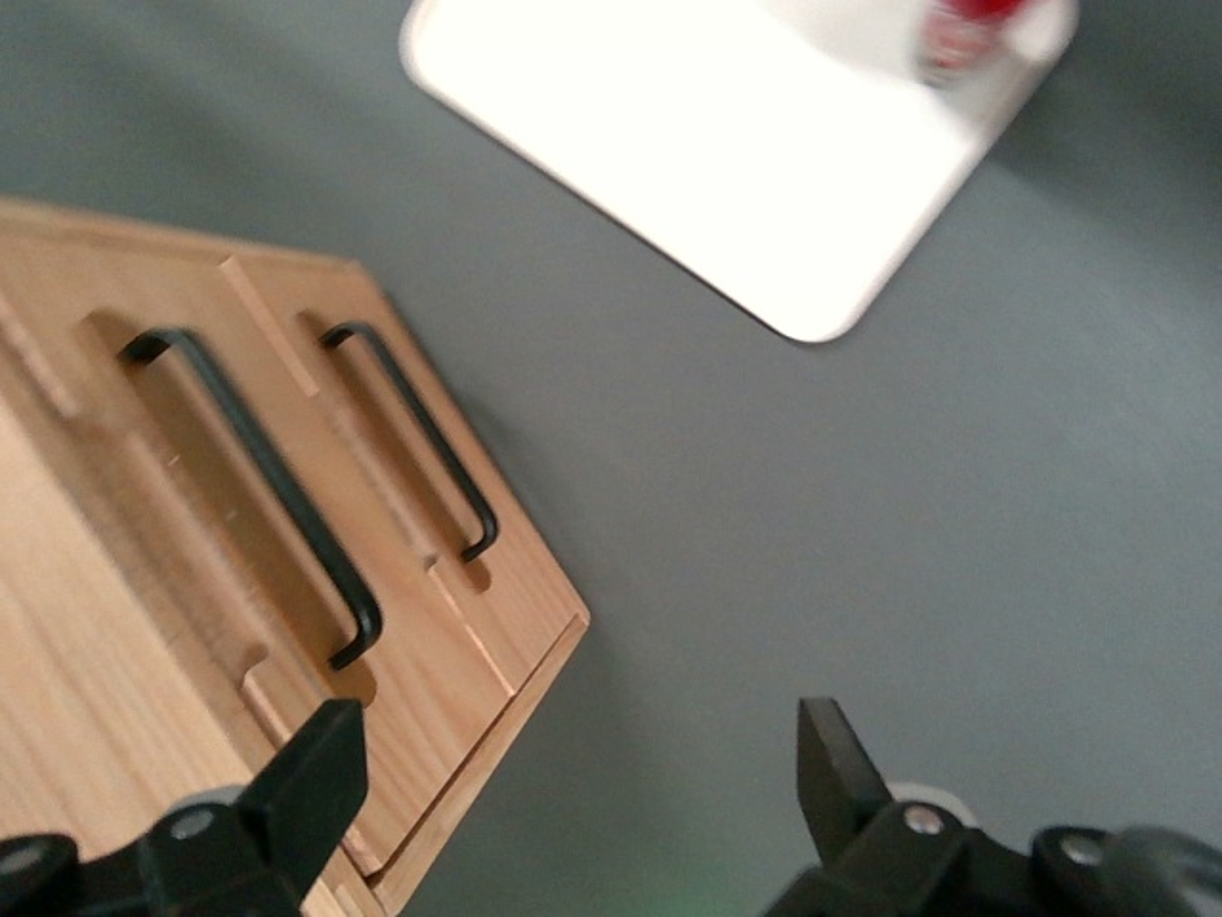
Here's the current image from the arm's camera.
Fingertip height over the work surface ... 41.1 centimetres.
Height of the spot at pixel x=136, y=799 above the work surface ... 34.2 centimetres.
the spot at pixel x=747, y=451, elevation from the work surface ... 0.0 centimetres.
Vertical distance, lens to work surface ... 54.8 centimetres.
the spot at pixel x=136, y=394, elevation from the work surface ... 28.4 centimetres.
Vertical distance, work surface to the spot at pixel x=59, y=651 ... 34.2 centimetres.
